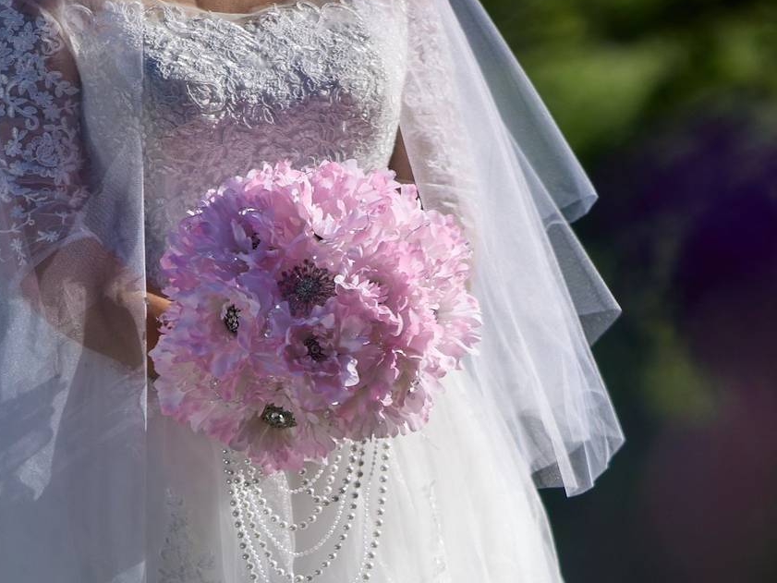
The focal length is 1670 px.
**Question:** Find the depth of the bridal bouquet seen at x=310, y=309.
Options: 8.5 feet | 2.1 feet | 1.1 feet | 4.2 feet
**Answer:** 4.2 feet

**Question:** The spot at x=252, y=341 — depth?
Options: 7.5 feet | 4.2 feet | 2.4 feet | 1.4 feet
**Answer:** 4.2 feet

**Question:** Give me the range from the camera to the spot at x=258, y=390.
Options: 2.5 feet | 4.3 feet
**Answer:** 4.3 feet

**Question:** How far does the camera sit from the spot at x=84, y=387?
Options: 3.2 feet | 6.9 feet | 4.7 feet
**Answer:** 4.7 feet

